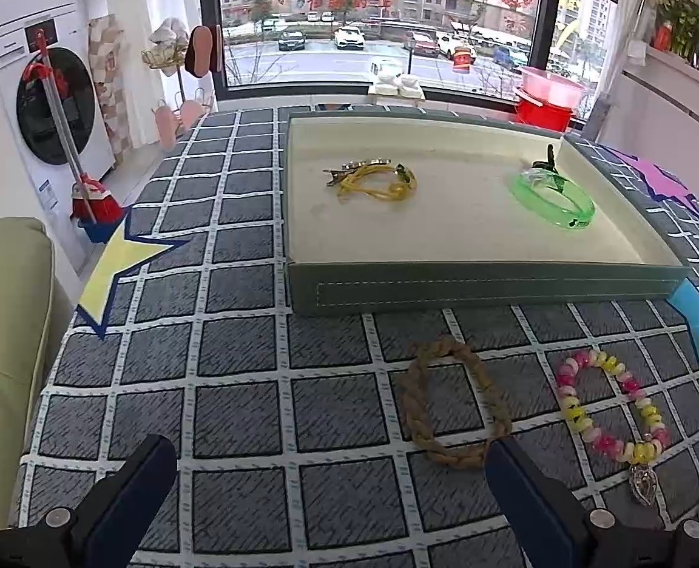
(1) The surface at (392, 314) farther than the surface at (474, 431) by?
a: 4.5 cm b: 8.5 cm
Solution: a: 4.5 cm
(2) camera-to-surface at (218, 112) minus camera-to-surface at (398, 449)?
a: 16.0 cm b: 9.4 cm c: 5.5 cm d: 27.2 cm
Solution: d: 27.2 cm
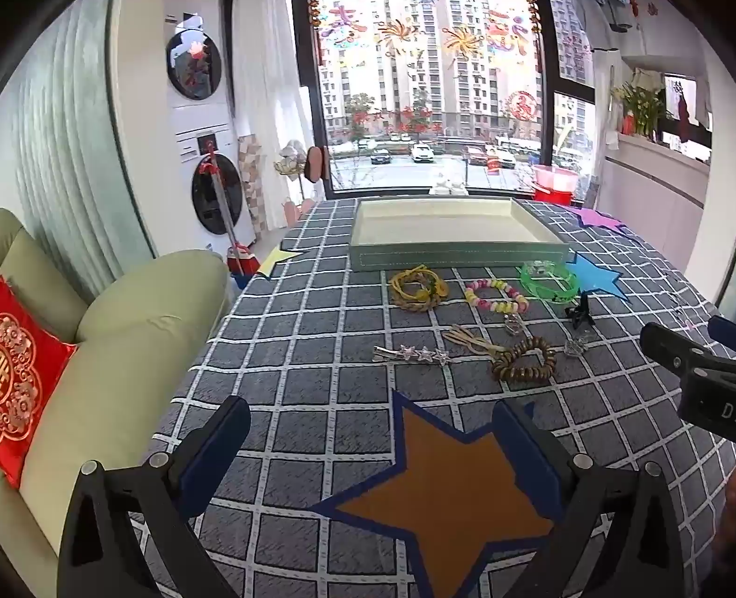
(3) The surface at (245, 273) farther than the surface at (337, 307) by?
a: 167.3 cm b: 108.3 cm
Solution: b: 108.3 cm
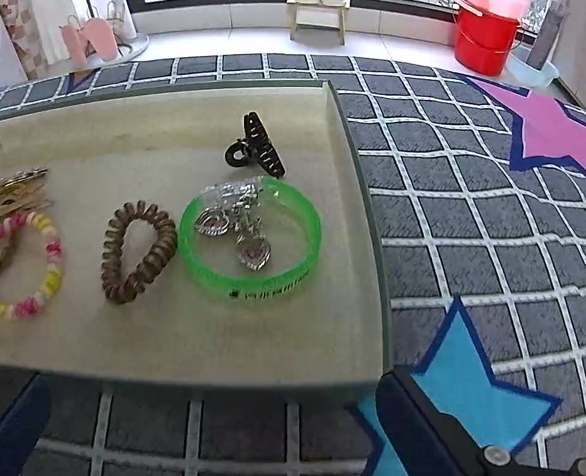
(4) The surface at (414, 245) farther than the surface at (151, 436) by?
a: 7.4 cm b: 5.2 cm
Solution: a: 7.4 cm
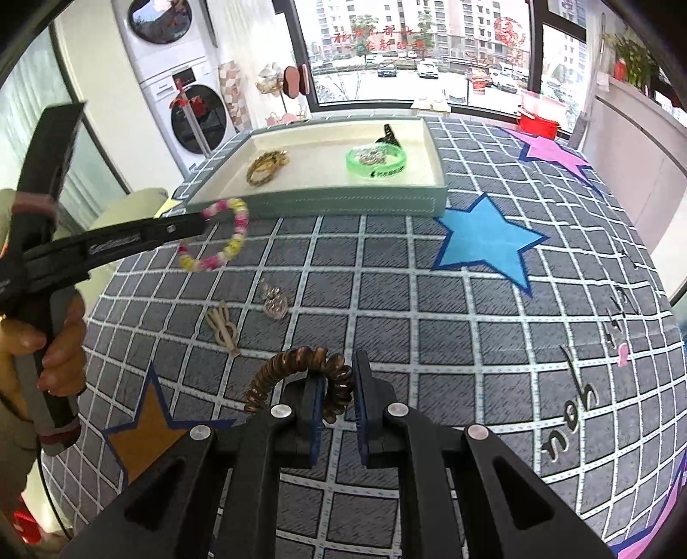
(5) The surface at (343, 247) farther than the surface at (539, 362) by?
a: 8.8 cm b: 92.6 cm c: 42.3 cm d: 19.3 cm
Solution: a: 8.8 cm
